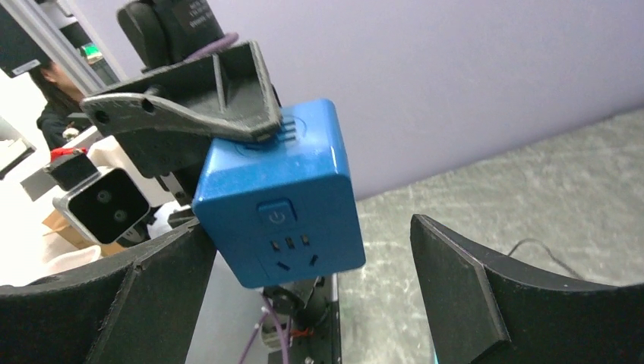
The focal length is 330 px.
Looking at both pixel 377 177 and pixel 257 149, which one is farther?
pixel 377 177

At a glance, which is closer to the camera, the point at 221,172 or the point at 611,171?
the point at 221,172

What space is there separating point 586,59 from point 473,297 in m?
0.739

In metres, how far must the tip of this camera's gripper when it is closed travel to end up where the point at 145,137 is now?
0.123

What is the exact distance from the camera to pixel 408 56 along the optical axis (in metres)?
0.604

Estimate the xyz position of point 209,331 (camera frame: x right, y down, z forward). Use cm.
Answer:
(-23.1, 29.5, 64.0)

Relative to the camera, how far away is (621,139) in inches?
23.84

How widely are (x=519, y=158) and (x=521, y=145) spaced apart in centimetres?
4.7

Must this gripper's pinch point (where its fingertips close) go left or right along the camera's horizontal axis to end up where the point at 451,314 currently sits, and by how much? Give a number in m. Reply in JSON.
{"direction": "right", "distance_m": 0.044}

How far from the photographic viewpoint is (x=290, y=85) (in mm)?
631

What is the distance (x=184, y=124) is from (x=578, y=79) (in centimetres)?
75.3

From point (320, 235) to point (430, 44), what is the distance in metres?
0.565

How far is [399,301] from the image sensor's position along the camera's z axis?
53.5cm

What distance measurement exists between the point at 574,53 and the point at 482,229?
0.375 meters

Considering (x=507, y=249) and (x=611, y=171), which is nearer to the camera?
(x=507, y=249)

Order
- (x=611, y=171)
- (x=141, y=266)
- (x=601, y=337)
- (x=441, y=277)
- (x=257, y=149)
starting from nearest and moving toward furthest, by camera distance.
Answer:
(x=601, y=337) → (x=141, y=266) → (x=441, y=277) → (x=257, y=149) → (x=611, y=171)

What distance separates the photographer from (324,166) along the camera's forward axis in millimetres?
116

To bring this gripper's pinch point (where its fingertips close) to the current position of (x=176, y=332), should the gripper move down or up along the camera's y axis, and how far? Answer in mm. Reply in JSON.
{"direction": "down", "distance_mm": 32}

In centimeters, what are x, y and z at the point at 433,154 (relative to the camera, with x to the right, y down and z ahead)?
(23.2, -5.8, 72.7)

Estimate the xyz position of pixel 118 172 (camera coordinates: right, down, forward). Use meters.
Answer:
(-0.144, -0.005, 0.225)

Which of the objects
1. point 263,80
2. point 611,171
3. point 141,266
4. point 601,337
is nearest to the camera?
point 601,337

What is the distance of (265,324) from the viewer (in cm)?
59.2

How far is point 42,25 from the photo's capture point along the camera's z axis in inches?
23.78

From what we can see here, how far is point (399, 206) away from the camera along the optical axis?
2.302 feet

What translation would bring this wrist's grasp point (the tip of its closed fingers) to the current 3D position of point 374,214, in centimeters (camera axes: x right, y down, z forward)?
(10.7, 5.6, 56.3)

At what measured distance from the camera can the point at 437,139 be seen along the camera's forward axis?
706 millimetres

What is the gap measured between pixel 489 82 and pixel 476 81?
0.026m
